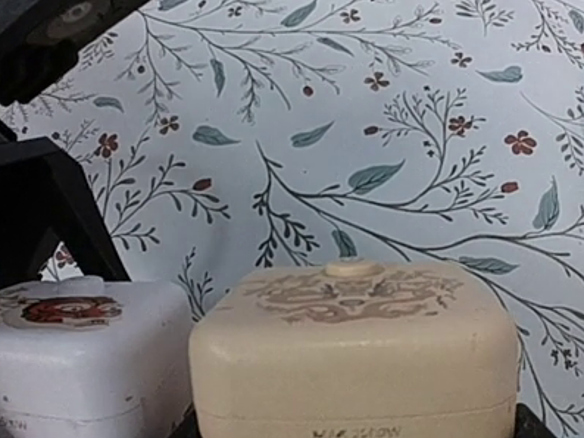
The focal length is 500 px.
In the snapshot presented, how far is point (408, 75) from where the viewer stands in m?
0.288

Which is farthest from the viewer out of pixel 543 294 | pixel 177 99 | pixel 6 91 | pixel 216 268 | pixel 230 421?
pixel 177 99

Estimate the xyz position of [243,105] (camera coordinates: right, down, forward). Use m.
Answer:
(-0.031, -0.070, 0.304)

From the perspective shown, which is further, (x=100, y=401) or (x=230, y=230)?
(x=230, y=230)

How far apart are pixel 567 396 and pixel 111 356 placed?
19.7 centimetres

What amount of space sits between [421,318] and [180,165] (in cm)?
23.9

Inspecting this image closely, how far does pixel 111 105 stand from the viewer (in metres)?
0.331

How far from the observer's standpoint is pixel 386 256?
9.62 inches

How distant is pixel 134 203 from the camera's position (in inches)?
11.44

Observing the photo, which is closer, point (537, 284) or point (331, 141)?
point (537, 284)

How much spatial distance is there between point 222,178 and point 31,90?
18.1cm

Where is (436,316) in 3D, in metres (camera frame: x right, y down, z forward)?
(0.023, 0.016, 0.077)

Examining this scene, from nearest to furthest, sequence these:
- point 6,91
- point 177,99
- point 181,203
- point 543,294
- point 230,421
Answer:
point 230,421, point 6,91, point 543,294, point 181,203, point 177,99

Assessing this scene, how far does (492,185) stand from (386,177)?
5.6cm

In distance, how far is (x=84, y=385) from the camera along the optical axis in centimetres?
8.7

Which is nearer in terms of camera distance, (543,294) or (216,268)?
(543,294)

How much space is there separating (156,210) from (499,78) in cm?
21.7

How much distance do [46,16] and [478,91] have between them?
0.248 meters

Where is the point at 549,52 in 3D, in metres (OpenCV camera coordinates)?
(0.160, -0.104, 0.273)

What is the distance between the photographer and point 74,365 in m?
0.087

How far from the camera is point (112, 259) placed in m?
0.154

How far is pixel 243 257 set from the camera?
26.1cm

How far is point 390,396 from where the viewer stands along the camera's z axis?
7.4 centimetres
